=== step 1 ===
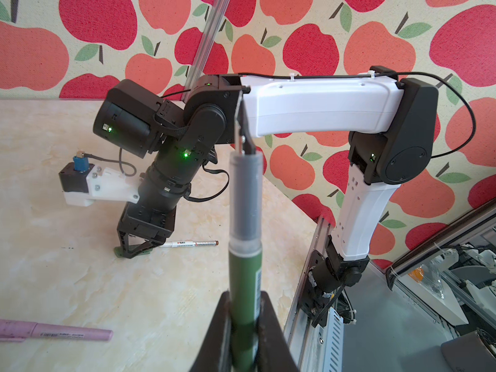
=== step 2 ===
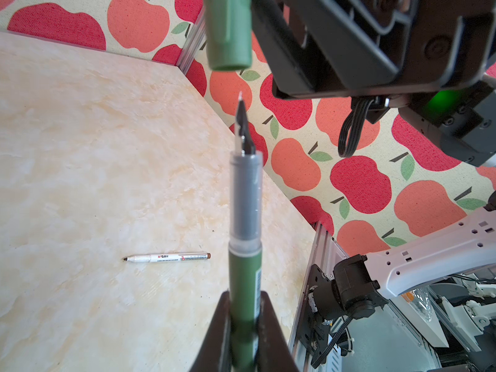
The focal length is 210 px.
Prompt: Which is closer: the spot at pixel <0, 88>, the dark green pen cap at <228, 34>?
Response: The dark green pen cap at <228, 34>

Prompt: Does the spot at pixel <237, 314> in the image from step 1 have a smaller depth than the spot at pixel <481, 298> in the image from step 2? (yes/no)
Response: Yes

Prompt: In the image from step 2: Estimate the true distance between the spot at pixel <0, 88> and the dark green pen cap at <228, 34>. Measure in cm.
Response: 43.6 cm

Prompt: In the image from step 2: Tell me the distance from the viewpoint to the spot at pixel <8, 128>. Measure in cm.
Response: 26.8 cm

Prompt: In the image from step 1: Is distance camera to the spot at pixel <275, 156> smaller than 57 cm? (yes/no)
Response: No

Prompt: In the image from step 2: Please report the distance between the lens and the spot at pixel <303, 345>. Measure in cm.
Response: 38.7 cm

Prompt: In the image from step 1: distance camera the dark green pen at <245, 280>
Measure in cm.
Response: 7.0 cm

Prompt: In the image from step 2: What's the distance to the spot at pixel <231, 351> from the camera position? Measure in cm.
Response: 7.7 cm

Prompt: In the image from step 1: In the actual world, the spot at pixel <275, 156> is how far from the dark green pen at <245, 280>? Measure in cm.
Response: 76.7 cm

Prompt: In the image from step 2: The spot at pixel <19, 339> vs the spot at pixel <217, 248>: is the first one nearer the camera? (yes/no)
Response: Yes

